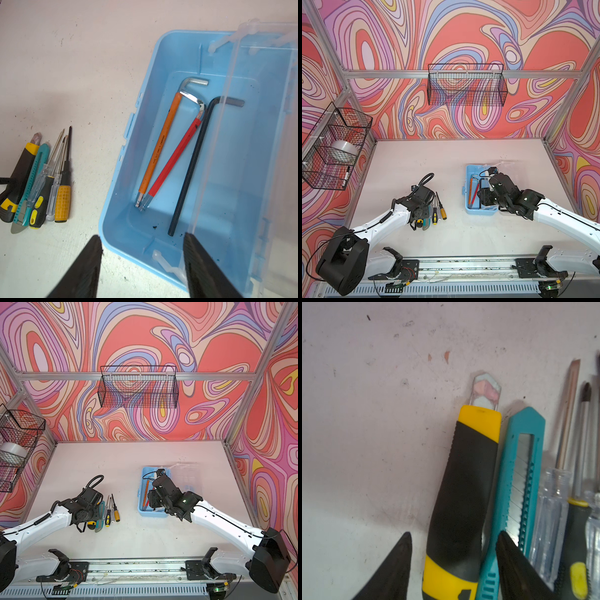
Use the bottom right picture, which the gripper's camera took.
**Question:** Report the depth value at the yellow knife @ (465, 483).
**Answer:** The scene depth at the yellow knife @ (465, 483) is 11 cm.

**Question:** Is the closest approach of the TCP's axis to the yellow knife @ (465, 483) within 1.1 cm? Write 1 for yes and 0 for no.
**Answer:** 0

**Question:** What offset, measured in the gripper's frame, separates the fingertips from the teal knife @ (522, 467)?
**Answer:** To land the fingertips on the teal knife @ (522, 467), translate the gripper 5 cm to the right, 2 cm up and 4 cm forward.

